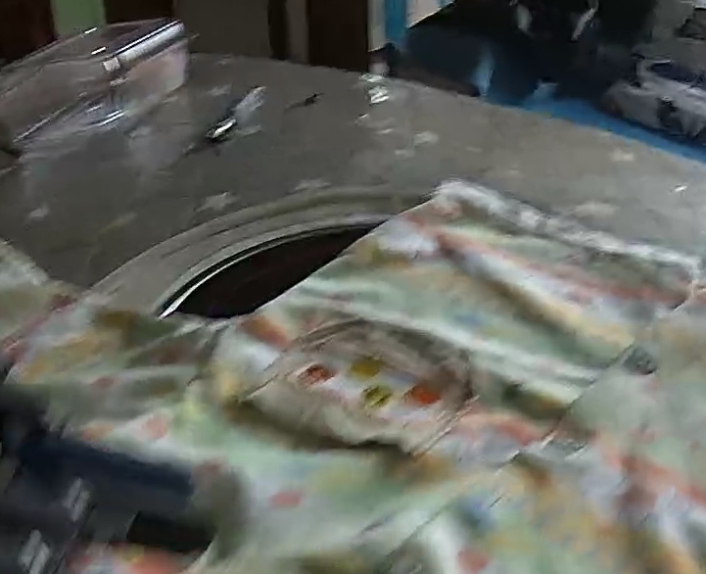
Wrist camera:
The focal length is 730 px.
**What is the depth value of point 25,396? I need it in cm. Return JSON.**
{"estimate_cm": 19}

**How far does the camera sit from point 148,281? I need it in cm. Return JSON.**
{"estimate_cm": 38}

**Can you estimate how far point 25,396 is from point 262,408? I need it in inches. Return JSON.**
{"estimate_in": 4}

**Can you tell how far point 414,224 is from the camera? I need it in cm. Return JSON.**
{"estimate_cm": 41}

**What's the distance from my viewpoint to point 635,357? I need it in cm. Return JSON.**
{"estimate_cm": 30}

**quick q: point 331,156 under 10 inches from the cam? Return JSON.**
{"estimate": false}

